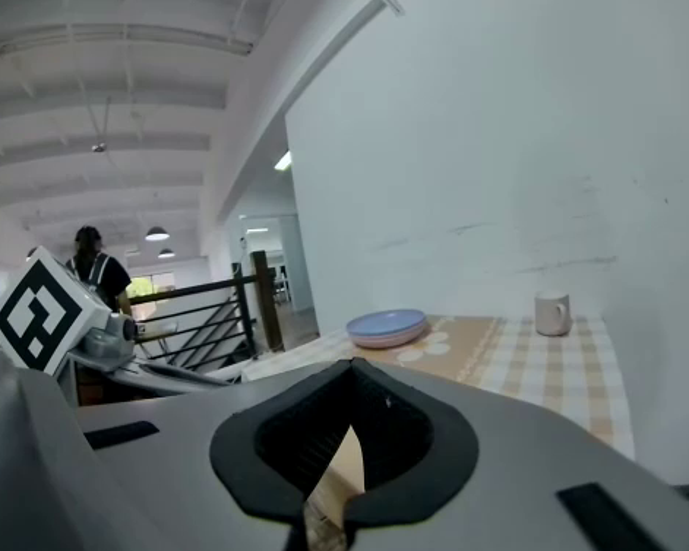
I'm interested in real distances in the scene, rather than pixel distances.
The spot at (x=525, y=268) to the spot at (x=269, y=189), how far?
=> It comes to 446 cm.
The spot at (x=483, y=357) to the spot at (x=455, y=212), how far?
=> It comes to 43 cm.
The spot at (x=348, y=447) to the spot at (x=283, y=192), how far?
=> It comes to 462 cm.
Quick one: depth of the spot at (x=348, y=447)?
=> I'd say 28 cm.
